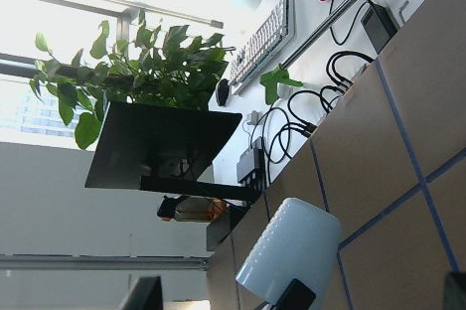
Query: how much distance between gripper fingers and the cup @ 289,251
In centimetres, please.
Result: 27.7 cm
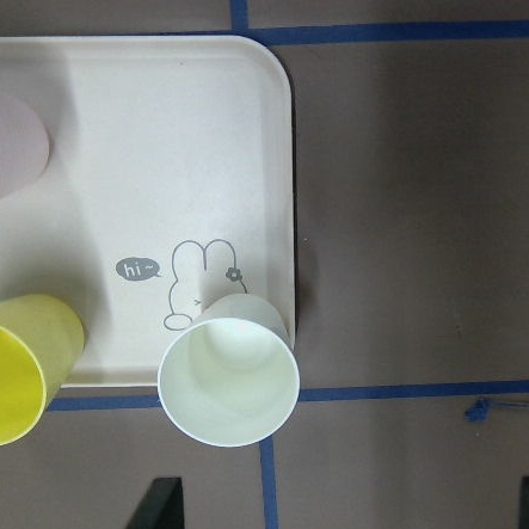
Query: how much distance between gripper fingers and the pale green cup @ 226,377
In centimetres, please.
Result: 22.3 cm
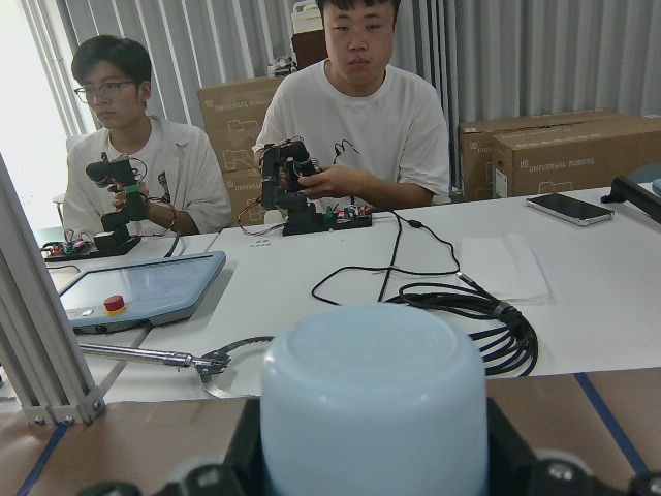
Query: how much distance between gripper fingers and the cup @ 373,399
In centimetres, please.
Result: 6.1 cm
